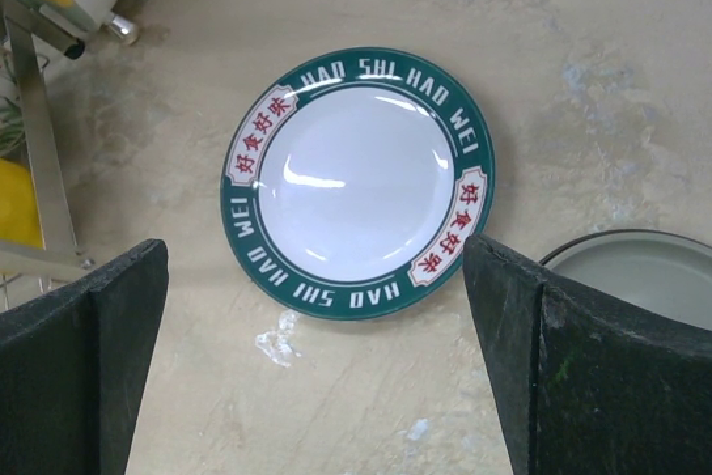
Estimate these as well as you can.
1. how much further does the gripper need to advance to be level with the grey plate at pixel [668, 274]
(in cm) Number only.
6.0
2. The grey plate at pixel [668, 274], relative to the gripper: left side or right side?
right
